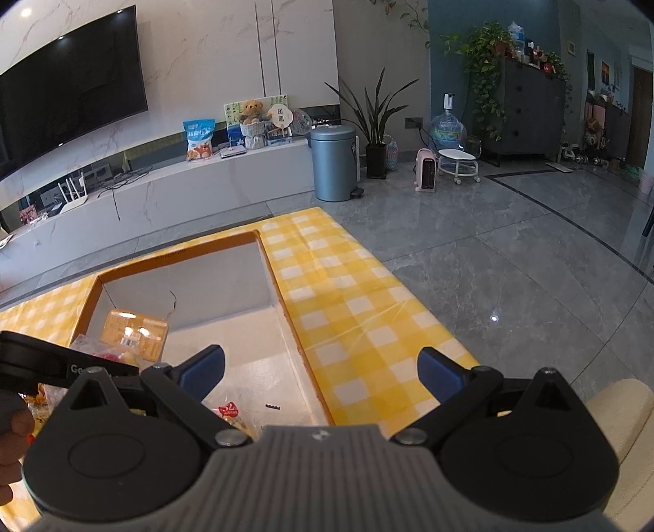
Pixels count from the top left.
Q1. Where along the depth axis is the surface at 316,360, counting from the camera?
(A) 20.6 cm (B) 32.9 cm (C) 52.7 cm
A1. (B) 32.9 cm

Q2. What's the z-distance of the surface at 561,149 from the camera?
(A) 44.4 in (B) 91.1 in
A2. (B) 91.1 in

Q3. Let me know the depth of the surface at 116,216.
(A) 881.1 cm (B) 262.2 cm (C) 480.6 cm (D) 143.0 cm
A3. (D) 143.0 cm

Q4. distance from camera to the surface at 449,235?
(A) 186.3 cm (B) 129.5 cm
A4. (B) 129.5 cm

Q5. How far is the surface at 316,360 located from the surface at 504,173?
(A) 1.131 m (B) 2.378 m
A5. (B) 2.378 m

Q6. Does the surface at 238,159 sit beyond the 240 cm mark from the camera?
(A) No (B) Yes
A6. (A) No

